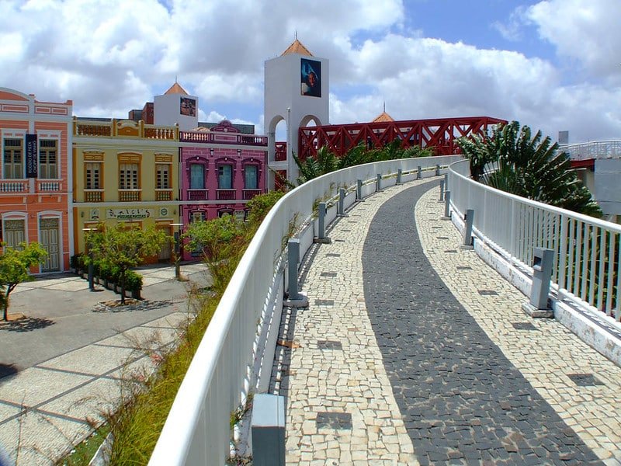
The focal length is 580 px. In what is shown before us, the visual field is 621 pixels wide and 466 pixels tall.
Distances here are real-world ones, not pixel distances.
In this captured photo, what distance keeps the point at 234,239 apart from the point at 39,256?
2050 centimetres

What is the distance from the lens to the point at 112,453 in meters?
4.02

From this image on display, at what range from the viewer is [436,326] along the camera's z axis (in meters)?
7.73

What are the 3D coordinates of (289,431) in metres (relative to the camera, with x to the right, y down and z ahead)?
(-0.19, 1.73, 5.07)

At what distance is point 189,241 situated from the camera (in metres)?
40.9

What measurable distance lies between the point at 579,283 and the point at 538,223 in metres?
1.17

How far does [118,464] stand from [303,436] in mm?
1660

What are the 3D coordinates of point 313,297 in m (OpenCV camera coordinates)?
(0.04, 1.02, 9.25)

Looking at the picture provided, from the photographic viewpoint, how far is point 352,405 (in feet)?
18.2

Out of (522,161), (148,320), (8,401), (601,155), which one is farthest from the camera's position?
(601,155)

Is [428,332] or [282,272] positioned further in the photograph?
[282,272]

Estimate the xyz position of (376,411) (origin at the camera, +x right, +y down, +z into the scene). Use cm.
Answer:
(61, 167, 543)

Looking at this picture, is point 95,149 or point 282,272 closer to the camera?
point 282,272

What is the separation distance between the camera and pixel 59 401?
14.5 meters

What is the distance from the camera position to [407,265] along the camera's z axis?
11.5 metres

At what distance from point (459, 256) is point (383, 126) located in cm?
4177

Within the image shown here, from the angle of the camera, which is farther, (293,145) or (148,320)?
(293,145)

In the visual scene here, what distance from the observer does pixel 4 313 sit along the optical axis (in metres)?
24.4

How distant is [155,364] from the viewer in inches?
246

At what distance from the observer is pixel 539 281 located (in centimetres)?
817

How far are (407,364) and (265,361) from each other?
1.68 meters

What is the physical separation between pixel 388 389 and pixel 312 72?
5162 centimetres

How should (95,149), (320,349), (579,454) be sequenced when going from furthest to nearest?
(95,149)
(320,349)
(579,454)
